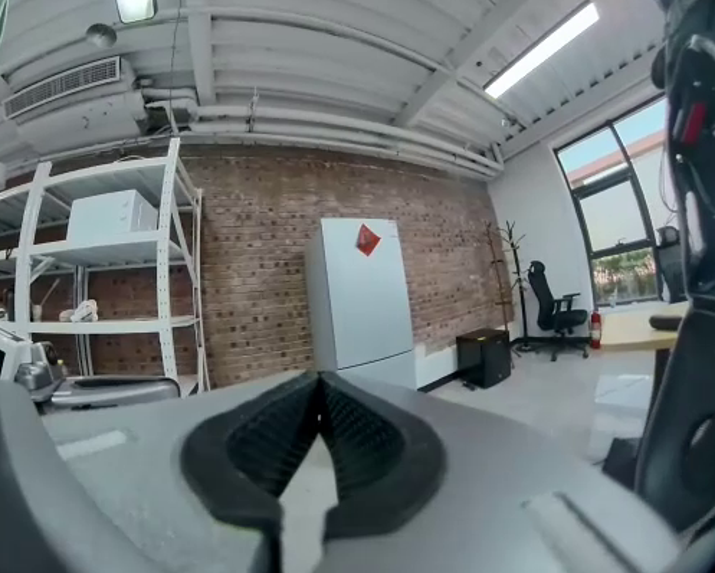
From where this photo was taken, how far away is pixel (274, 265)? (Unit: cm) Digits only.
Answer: 160.3
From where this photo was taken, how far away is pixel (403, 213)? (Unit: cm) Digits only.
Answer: 223.3
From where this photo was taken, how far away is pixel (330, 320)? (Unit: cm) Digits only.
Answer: 117.1
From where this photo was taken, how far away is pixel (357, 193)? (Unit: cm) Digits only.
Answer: 201.1
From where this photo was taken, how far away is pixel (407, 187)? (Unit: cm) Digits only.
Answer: 231.4
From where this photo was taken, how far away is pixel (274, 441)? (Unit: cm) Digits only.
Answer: 7.1
